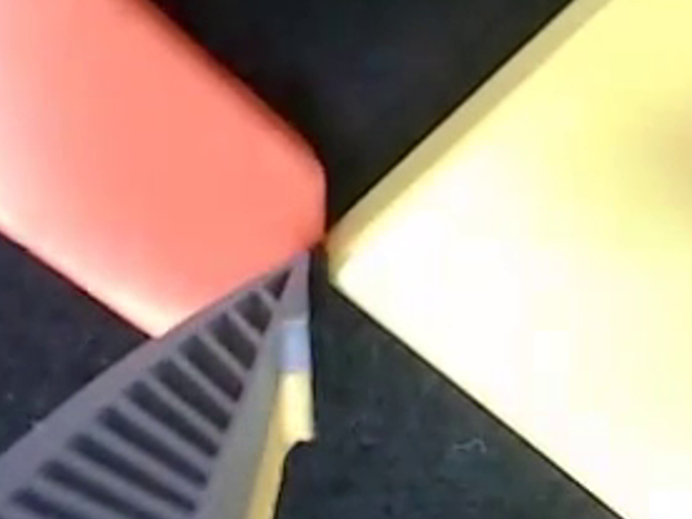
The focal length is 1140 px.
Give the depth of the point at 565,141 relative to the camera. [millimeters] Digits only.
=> 114
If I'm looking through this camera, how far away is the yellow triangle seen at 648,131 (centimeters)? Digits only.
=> 11.3
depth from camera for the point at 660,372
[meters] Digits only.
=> 0.128
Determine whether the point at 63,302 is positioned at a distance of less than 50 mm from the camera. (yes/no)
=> no
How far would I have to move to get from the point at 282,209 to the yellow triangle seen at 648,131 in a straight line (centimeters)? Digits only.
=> 3.8
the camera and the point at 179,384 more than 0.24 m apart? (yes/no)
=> no
